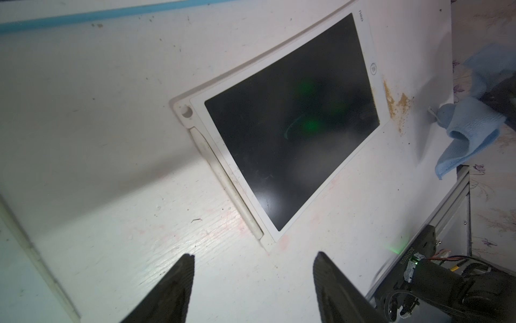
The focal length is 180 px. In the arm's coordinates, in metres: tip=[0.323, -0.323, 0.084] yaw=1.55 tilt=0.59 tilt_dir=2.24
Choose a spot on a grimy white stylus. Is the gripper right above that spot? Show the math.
Grimy white stylus: pixel (223, 178)
Going straight down, the gripper lands at: (216, 211)
Error right in the picture ≈ 0.006 m
Error up in the picture ≈ 0.027 m
Picture right, in the arm's axes = (cos(yaw), sin(yaw)) = (cos(1.55), sin(1.55)) = (0.021, 1.000)
Picture up, in the arm's axes = (-sin(yaw), cos(yaw)) = (-1.000, 0.021)
Move = error right × picture right + error up × picture up = 0.006 × (0.021, 1.000) + 0.027 × (-1.000, 0.021) = (-0.027, 0.007) m
Target = tip + move = (0.323, -0.323) + (-0.027, 0.007) = (0.296, -0.316) m
Distance to move = √((-0.027)² + 0.007²) = 0.028 m
Lined up (within 0.02 m)? 0.028 ≥ 0.02, so no
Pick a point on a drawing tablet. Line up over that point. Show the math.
Drawing tablet: pixel (290, 120)
Going straight down, the gripper lands at: (216, 211)
Error right in the picture ≈ 0.080 m
Error up in the picture ≈ 0.078 m
Picture right, in the arm's axes = (cos(yaw), sin(yaw)) = (cos(1.55), sin(1.55)) = (0.021, 1.000)
Picture up, in the arm's axes = (-sin(yaw), cos(yaw)) = (-1.000, 0.021)
Move = error right × picture right + error up × picture up = 0.080 × (0.021, 1.000) + 0.078 × (-1.000, 0.021) = (-0.076, 0.082) m
Target = tip + move = (0.323, -0.323) + (-0.076, 0.082) = (0.247, -0.241) m
Distance to move = √((-0.076)² + 0.082²) = 0.112 m
Lined up before the move (within 0.02 m)? 0.112 ≥ 0.02, so no
